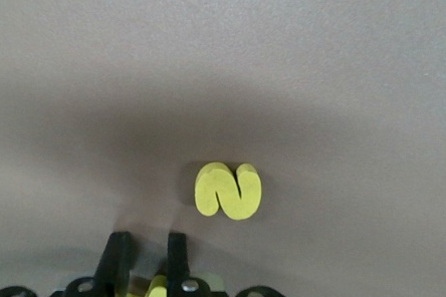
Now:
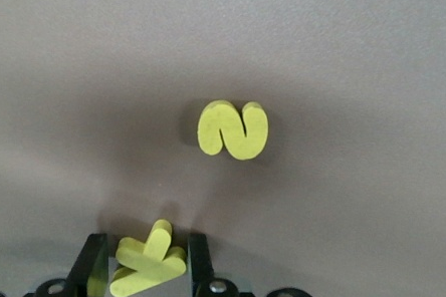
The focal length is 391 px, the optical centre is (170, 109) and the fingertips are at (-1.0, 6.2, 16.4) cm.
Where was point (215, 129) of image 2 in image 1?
[211, 192]
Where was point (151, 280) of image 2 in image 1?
out of view
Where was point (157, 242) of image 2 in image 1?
out of view
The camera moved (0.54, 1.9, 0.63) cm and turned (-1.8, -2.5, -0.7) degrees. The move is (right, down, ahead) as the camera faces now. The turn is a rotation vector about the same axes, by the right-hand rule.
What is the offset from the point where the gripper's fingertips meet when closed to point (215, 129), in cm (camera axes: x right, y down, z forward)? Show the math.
Same point in image 1: (211, 192)
Lens distortion: small
With the camera's turn undone = (211, 192) rotated by (1.8, 2.5, 0.7) degrees = (227, 180)
Parallax in y = 180 - 129 = 51 px
Pixels from centre = 180 - 109 = 71 px
Depth = (focal length * move down - pixels from centre * move ahead) / parallax = (391 * 1.9 - 71 * 0.63) / 51 = (742.9 - 44.73) / 51 = 698.17 / 51 = 13.7 cm
Right of the camera = (x - centre x) * depth / focal length = (215 - 170) * 13.7 / 391 = 1.6 cm
Down from the camera = (y - centre y) * depth / focal length = (129 - 109) * 13.7 / 391 = 0.7 cm
Offset = (right, down, depth) - fingertips = (1.6, 0.7, 13.7) - (-1.0, 6.2, 16.4) = (2.6, -5.5, -2.7) cm
Between the fingers? no
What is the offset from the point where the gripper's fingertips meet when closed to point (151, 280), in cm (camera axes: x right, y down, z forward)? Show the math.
Same point in image 1: out of view, so can't triangulate
Depth by eye ≈ 15.2 cm
Right of the camera = (x - centre x) * depth / focal length = (151 - 170) * 15.2 / 391 = -0.7 cm
Down from the camera = (y - centre y) * depth / focal length = (280 - 109) * 15.2 / 391 = 6.6 cm
Offset = (right, down, depth) - fingertips = (-0.7, 6.6, 15.2) - (-1.0, 6.2, 16.4) = (0.3, 0.4, -1.2) cm
Between the fingers? yes
